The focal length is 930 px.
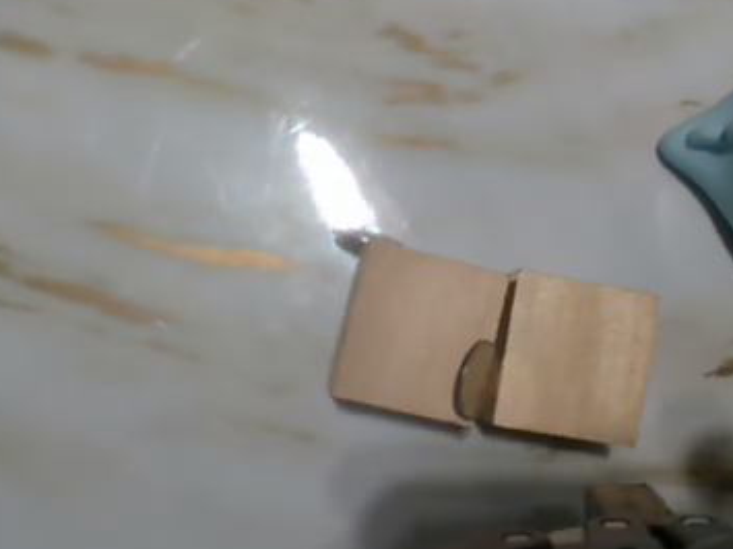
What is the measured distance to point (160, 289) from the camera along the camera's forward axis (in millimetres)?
337

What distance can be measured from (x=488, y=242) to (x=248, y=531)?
134mm

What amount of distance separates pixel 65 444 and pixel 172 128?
11.6cm

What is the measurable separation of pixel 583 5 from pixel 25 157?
0.207 m

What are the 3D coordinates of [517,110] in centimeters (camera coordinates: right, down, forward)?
(5.6, -6.1, 34.4)

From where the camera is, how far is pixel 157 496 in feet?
1.091

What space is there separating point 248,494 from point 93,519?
0.052 meters

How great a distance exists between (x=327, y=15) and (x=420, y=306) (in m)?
0.121

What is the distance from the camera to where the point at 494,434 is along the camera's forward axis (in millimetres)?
335

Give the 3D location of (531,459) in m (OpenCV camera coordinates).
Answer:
(0.060, 0.068, 0.335)

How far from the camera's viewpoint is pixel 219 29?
34.3 cm

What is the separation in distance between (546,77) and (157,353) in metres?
0.173

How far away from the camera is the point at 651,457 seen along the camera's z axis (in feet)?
1.104

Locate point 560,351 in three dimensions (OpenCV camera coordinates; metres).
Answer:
(0.061, 0.024, 0.290)

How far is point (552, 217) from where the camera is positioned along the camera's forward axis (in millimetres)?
342

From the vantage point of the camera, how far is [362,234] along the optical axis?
340 mm

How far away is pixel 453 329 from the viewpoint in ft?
0.949

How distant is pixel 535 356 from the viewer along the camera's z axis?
11.41 inches
